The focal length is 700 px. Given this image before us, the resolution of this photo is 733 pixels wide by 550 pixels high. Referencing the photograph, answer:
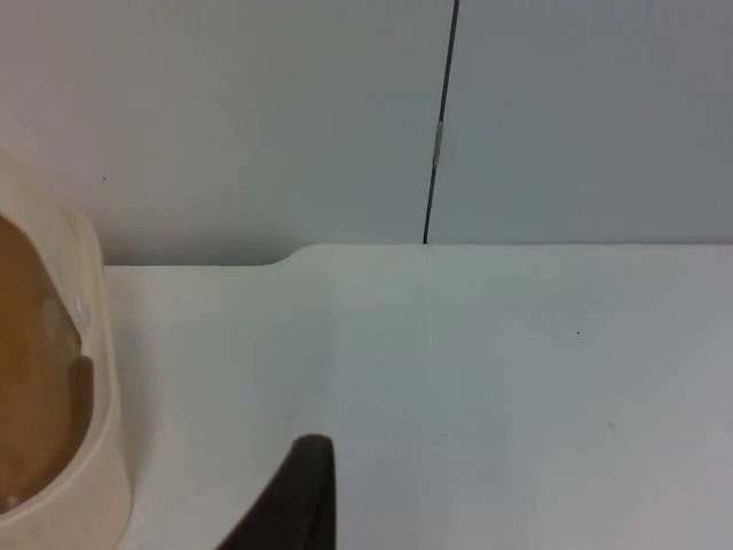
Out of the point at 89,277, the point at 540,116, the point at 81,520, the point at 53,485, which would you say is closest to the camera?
the point at 53,485

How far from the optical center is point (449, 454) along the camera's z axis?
53.0cm

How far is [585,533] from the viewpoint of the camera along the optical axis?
0.493 metres

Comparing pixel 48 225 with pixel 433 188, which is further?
pixel 433 188

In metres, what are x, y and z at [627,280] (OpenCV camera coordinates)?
(0.245, -0.014, 0.659)

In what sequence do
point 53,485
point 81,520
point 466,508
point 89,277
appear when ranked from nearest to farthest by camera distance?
point 53,485 → point 81,520 → point 89,277 → point 466,508

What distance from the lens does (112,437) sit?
407 millimetres

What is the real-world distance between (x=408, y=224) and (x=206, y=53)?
0.784 ft

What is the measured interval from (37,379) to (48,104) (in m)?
0.280

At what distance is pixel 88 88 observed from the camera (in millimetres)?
544

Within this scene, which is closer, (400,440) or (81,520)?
(81,520)

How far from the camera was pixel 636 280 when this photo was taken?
0.659 meters

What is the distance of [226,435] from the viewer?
535 millimetres

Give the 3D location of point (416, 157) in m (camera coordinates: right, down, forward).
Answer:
(0.044, -0.119, 0.603)

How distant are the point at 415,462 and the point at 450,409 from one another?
0.056 meters

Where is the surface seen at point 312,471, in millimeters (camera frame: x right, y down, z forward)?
(-7, 25, 99)

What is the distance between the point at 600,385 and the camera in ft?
1.894

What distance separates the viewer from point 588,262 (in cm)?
67.2

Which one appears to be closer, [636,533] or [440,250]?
[636,533]

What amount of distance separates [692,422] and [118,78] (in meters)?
0.520

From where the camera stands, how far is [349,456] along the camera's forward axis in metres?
0.526

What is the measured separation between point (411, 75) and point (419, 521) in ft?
1.095

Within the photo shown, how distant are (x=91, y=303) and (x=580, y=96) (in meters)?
0.400
